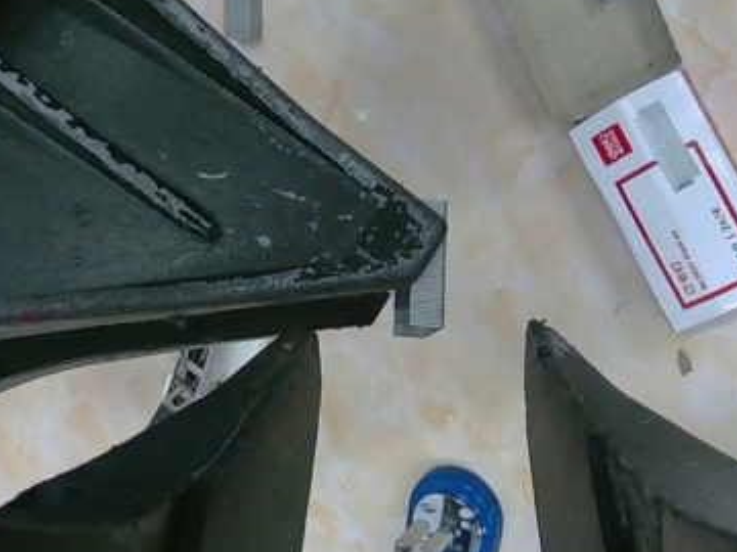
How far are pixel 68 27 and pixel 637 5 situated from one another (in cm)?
17.6

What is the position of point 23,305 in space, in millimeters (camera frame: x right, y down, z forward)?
(-45, 4, 108)

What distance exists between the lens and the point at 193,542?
0.241ft

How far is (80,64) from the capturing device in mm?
119

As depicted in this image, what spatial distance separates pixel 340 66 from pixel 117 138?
7.49 inches

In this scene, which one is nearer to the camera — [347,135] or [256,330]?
[256,330]

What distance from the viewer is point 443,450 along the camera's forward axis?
307 mm

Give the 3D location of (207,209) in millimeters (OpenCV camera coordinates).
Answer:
(-24, -10, 119)

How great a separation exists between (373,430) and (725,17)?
0.647 ft

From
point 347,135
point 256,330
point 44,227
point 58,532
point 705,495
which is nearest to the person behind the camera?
point 58,532

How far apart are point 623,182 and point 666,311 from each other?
0.133 ft

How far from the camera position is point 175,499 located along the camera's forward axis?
7.3 centimetres

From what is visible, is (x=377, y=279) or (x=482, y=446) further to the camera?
(x=482, y=446)

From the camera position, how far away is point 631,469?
80 mm

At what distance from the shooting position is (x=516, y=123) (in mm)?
265

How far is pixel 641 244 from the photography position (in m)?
0.233

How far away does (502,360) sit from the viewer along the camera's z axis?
286mm

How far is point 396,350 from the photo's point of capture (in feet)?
1.016

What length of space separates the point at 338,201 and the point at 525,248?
161mm

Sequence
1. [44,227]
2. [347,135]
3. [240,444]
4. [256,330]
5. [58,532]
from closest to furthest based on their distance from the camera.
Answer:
[58,532] < [240,444] < [44,227] < [256,330] < [347,135]

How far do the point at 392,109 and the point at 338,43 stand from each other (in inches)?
1.30

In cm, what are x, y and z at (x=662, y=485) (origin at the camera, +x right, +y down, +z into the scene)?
(2.8, 2.0, 7.5)

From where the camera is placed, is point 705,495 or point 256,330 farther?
point 256,330
